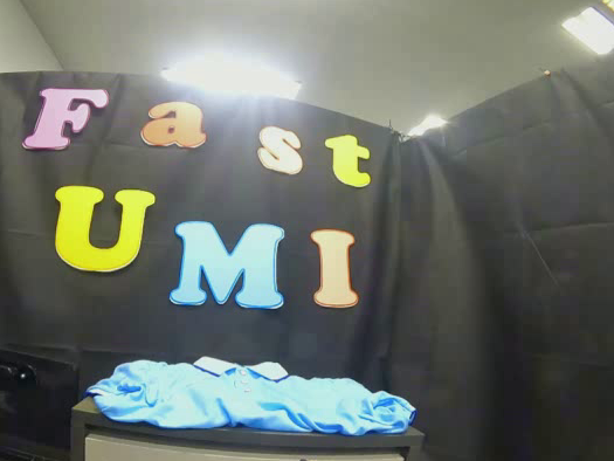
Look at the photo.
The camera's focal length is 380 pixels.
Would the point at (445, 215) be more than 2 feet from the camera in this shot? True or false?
true
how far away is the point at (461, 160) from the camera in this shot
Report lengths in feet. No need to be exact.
~4 feet
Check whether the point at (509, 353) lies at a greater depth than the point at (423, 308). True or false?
false
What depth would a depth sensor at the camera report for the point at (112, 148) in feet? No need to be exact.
~4 feet
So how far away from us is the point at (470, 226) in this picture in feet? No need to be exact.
~4 feet
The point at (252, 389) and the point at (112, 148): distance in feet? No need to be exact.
~4 feet
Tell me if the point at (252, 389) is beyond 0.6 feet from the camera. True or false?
true
